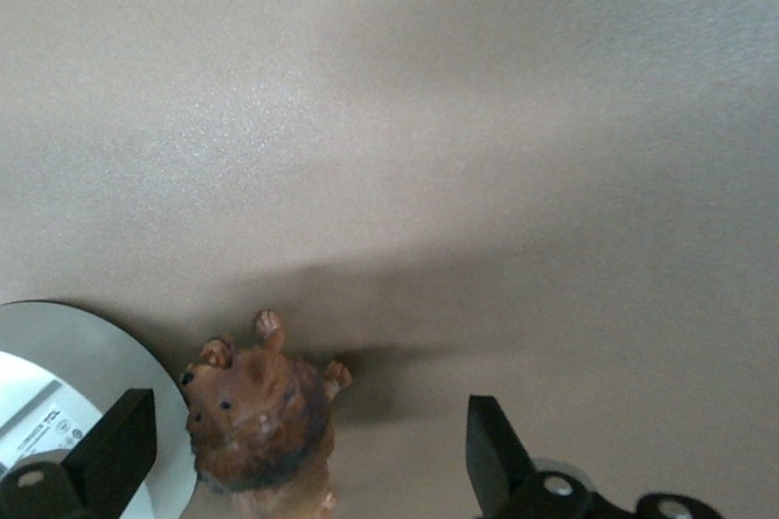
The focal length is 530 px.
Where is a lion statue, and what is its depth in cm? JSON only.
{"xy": [262, 423], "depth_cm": 12.6}
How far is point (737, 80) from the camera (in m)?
0.153
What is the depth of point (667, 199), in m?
0.164
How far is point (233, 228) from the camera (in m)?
0.184
